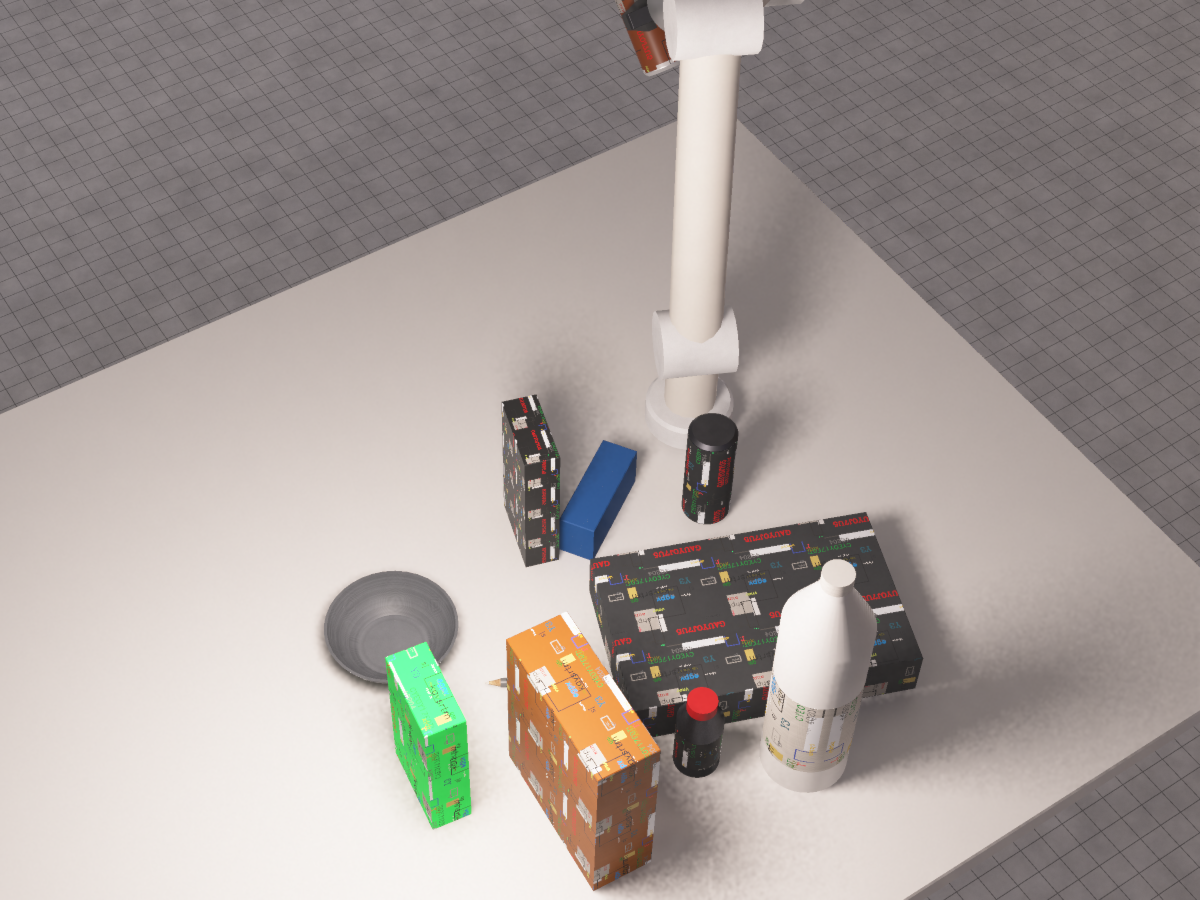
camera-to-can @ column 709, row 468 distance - 2.10 m
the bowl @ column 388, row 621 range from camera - 2.09 m
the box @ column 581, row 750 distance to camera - 1.76 m
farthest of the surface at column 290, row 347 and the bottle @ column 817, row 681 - The surface at column 290, row 347
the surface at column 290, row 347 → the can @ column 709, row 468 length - 0.55 m
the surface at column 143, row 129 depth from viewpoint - 3.76 m
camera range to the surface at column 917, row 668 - 2.02 m
